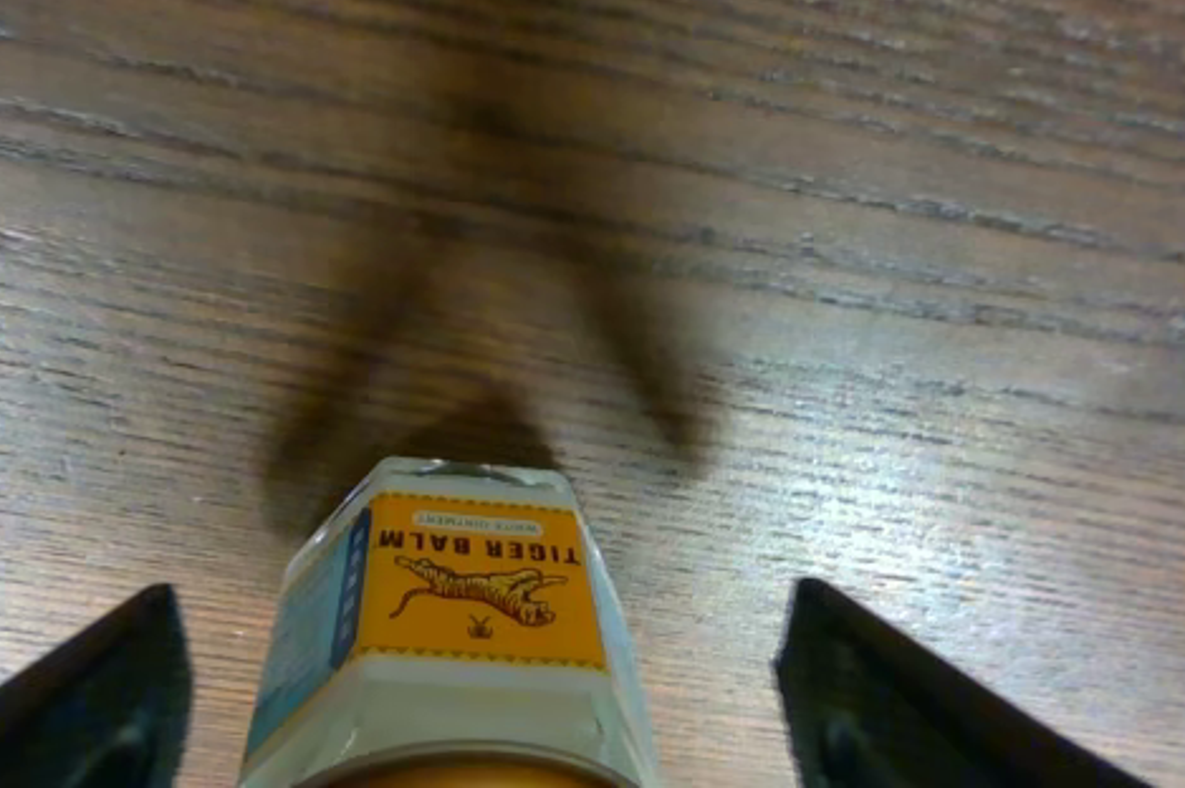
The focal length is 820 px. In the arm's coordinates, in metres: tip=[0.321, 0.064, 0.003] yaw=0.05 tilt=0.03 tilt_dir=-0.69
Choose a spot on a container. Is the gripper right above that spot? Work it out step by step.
Container: pixel (448, 678)
Where the gripper would land: (483, 529)
Gap right in the picture ≈ -0.003 m
Gap up in the picture ≈ 0.014 m (measured in the arm's xy plane; from this camera angle, the point appears below the landing spot)
Picture right, in the arm's axes = (cos(yaw), sin(yaw)) = (cos(0.05), sin(0.05)) = (0.999, 0.050)
Picture up, in the arm's axes = (-sin(yaw), cos(yaw)) = (-0.050, 0.999)
Move = gap right * picture right + gap up * picture up = -0.003 * (0.999, 0.050) + 0.014 * (-0.050, 0.999) = (-0.004, 0.014) m
Target = tip + move = (0.321, 0.064) + (-0.004, 0.014) = (0.317, 0.078) m
Distance to move = sqrt((-0.004)^2 + 0.014^2) = 0.015 m
Lined up (within 0.02 m)? 0.015 < 0.02, so yes
